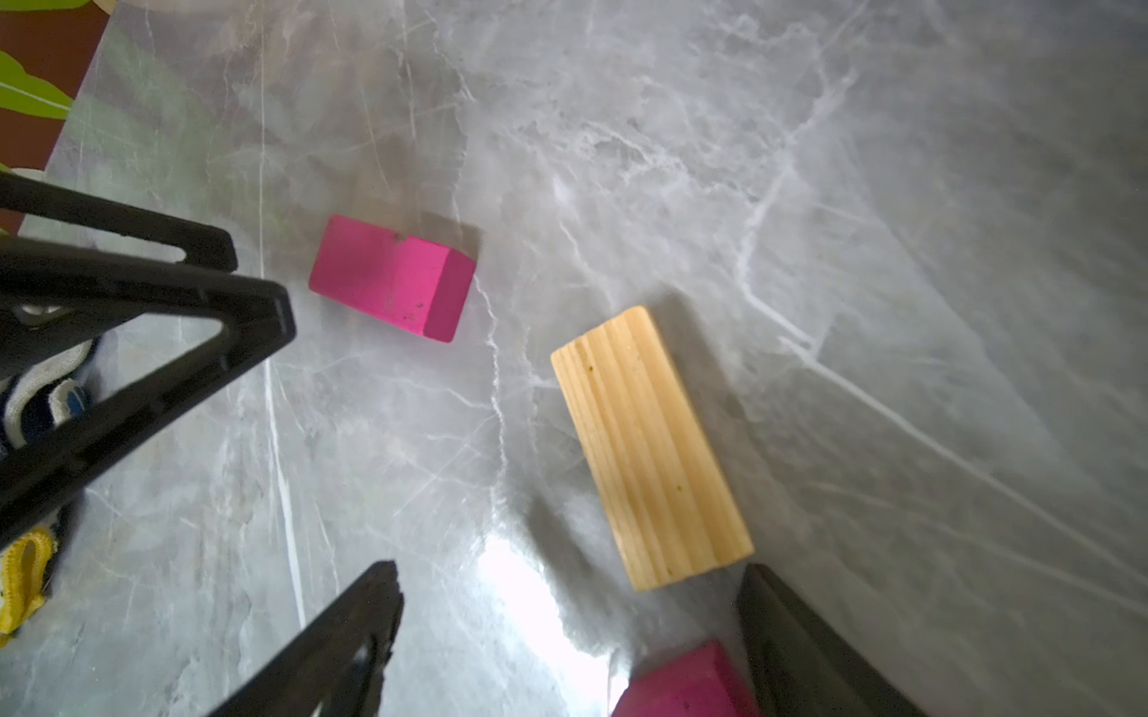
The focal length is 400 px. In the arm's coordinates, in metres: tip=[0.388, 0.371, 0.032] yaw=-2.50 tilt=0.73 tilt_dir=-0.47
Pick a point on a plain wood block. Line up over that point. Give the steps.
Plain wood block: pixel (652, 448)
Going straight down, the gripper lands at: (599, 562)
Error right in the picture ≈ 0.019 m
Error up in the picture ≈ 0.030 m
Picture right, in the arm's axes = (cos(yaw), sin(yaw)) = (cos(-2.50), sin(-2.50)) = (-0.801, -0.598)
Picture up, in the arm's axes = (-sin(yaw), cos(yaw)) = (0.598, -0.801)
Move = error right × picture right + error up × picture up = 0.019 × (-0.801, -0.598) + 0.030 × (0.598, -0.801) = (0.003, -0.035) m
New position = tip + move = (0.388, 0.371) + (0.003, -0.035) = (0.391, 0.336) m
Distance to move = √(0.003² + (-0.035)²) = 0.035 m
Lined up to begin with (within 0.02 m)? 0.035 ≥ 0.02, so no
